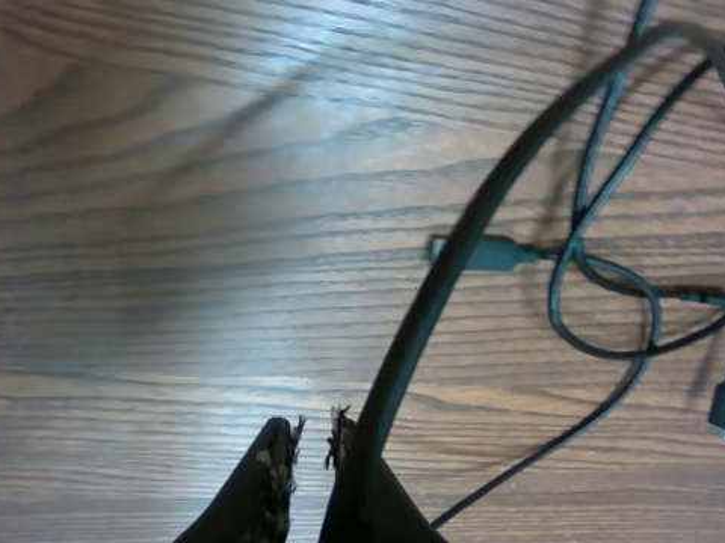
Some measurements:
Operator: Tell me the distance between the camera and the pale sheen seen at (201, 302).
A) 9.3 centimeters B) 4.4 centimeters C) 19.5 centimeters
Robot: C
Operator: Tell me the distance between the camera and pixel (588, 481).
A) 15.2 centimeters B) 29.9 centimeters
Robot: B
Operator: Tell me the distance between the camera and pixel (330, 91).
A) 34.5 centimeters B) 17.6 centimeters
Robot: B
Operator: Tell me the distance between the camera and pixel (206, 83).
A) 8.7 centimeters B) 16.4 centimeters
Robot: B
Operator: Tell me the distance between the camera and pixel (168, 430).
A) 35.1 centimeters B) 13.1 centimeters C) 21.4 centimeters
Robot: C
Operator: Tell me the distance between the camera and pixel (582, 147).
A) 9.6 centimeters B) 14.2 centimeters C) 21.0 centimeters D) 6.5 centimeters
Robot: C
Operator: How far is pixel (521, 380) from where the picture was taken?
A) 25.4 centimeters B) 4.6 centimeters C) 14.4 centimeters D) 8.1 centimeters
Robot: A
